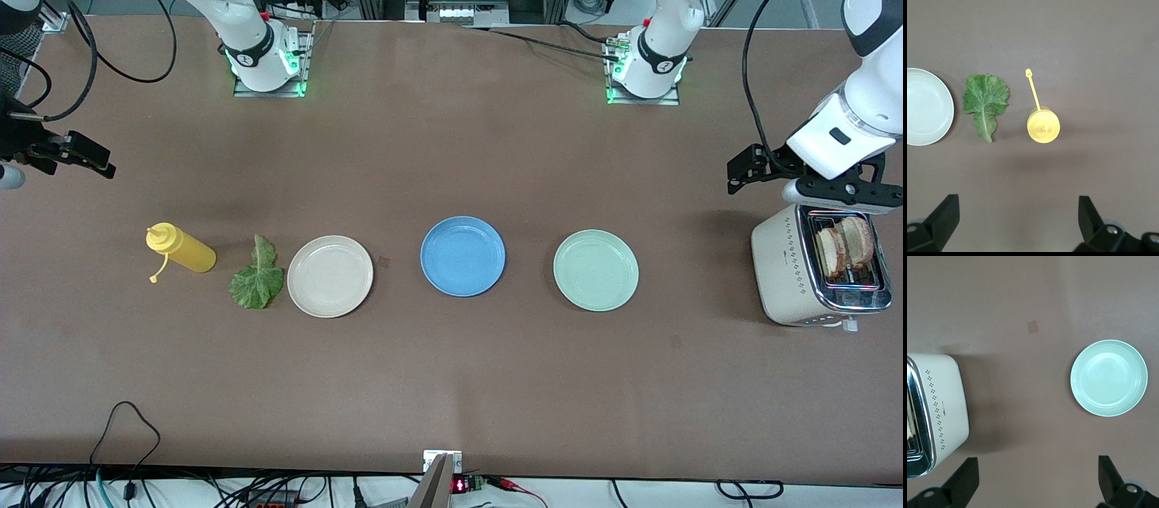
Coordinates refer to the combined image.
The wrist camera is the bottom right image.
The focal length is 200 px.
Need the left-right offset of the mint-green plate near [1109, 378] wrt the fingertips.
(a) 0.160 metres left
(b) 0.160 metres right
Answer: (b)
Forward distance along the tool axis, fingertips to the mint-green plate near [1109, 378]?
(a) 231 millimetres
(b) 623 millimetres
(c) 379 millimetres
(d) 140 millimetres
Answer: (c)
